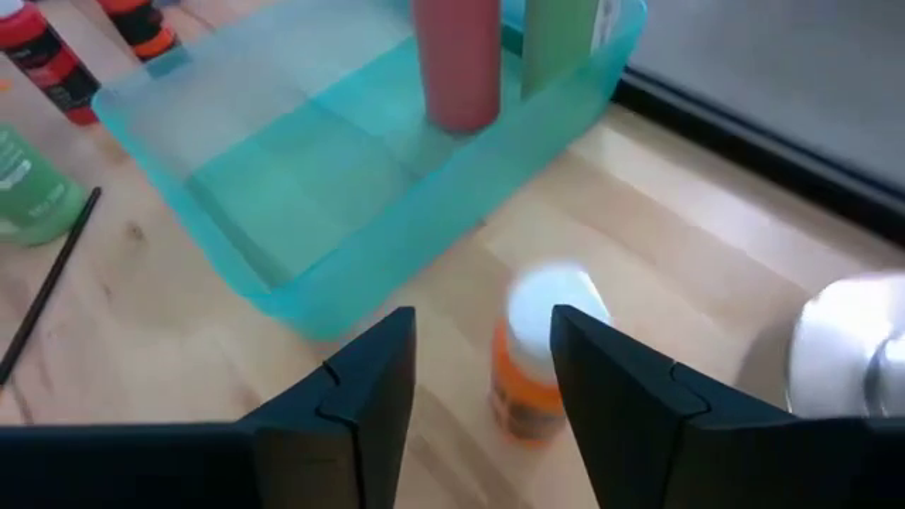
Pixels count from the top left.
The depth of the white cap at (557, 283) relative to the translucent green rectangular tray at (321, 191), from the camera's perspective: closer.
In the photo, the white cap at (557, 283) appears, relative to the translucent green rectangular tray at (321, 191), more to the right.
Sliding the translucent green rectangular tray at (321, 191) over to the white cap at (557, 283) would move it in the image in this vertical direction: down.
